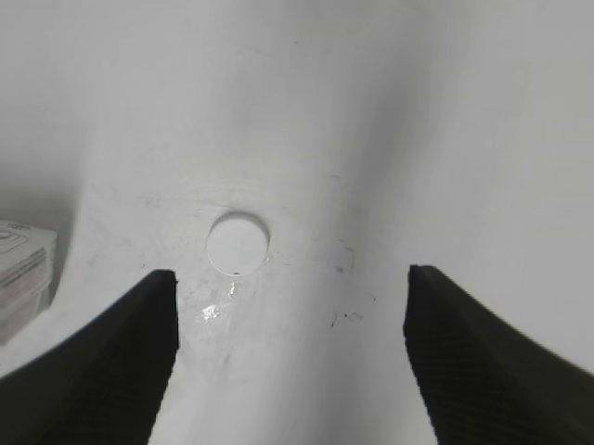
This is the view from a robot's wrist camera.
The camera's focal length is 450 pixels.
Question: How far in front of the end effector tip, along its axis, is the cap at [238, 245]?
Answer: 160 mm

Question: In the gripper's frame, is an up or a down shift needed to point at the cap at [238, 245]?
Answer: down

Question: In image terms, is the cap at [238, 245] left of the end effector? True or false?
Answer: true

